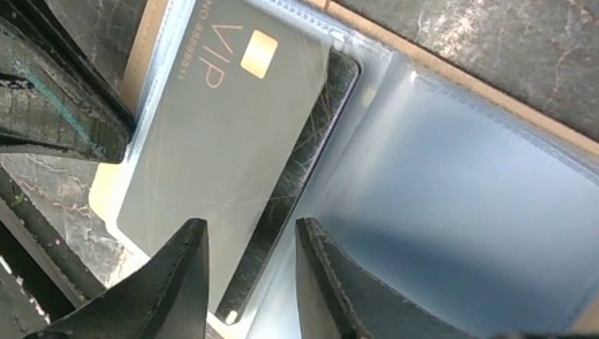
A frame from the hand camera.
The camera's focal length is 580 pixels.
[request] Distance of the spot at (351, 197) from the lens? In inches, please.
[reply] 5.7in
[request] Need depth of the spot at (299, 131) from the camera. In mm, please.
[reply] 150mm
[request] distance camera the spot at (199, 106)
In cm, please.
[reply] 16.6cm
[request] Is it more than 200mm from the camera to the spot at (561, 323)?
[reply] no
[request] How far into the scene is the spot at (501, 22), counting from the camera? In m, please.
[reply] 0.131m
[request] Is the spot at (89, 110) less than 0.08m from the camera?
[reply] no
